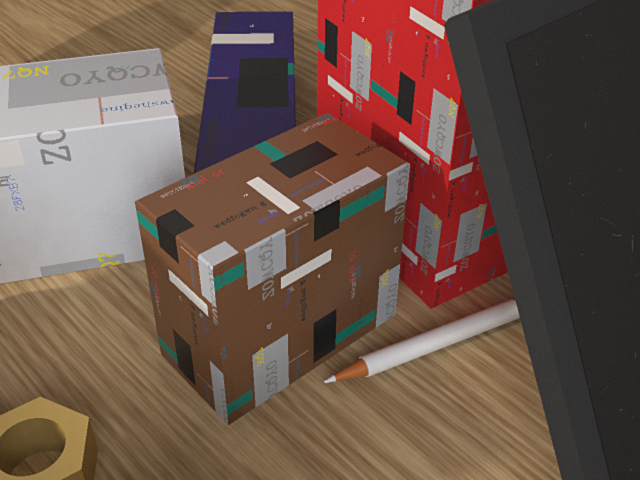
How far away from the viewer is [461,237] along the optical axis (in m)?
0.354

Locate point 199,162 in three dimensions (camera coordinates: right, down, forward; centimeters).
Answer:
(-5.7, -3.7, 39.2)

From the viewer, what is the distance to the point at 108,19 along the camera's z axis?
592 mm

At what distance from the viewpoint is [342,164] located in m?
0.314

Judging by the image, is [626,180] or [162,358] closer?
[626,180]

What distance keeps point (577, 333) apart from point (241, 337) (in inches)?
5.22

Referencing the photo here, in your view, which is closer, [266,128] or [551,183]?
[551,183]

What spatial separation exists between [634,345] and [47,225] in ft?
0.842

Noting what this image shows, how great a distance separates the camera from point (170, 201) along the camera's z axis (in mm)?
296

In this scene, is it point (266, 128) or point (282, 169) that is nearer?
point (282, 169)

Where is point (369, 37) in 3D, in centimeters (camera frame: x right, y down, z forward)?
(2.0, -8.3, 33.9)

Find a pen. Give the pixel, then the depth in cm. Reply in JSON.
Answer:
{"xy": [429, 341], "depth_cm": 34.8}

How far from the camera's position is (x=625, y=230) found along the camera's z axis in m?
0.214

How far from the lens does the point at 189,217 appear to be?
289 millimetres

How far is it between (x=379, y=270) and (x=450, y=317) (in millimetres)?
50

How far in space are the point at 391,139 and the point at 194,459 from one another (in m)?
0.153

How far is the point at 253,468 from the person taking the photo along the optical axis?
0.310 metres

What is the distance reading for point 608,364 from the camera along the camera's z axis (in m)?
0.214
